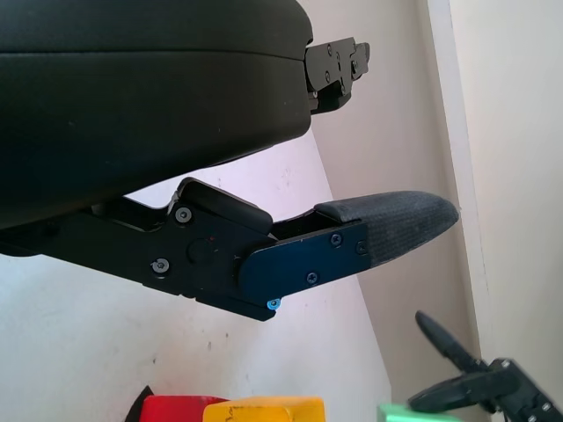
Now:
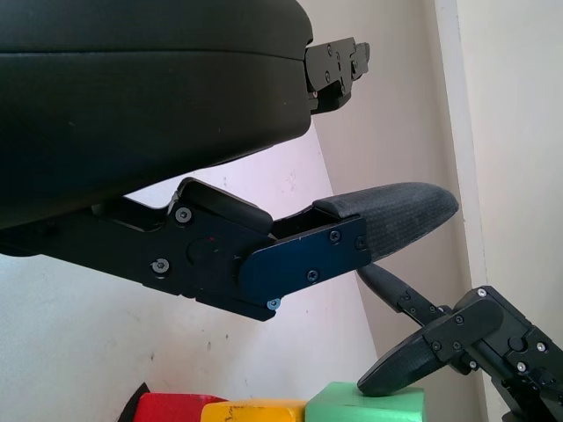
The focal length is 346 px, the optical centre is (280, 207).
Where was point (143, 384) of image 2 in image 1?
[147, 387]
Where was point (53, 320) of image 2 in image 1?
[56, 329]
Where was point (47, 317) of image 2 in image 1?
[50, 327]
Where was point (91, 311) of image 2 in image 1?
[93, 319]
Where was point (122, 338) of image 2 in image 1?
[124, 344]
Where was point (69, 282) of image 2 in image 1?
[71, 292]
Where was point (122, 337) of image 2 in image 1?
[124, 342]
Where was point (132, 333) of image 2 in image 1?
[133, 338]
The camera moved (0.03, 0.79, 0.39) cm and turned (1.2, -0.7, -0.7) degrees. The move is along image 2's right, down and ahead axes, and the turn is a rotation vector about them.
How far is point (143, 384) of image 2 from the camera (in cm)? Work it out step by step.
Match in image 1: (147, 387)
Lens distortion: small
Corrected for the turn = (147, 387) rotated by (-1.2, 0.7, 0.7) degrees = (148, 394)
Shift in y = 394 - 384 = 10 px
Pixels from centre = 394 - 207 = 187 px
Depth = (focal length × move down - pixels from centre × move ahead) / shift = (346 × 0.79 - 187 × 0.39) / 10 = (273.34 - 72.93) / 10 = 200.41 / 10 = 20.0 cm
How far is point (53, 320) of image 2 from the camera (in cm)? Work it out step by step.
Match in image 1: (56, 329)
Lens distortion: small
Corrected for the turn = (56, 329) rotated by (-1.2, 0.7, 0.7) degrees = (59, 333)
Shift in y = 333 - 320 = 13 px
Pixels from centre = 333 - 207 = 126 px
Depth = (focal length × move down - pixels from centre × move ahead) / shift = (346 × 0.79 - 126 × 0.39) / 13 = (273.34 - 49.14) / 13 = 224.2 / 13 = 17.2 cm
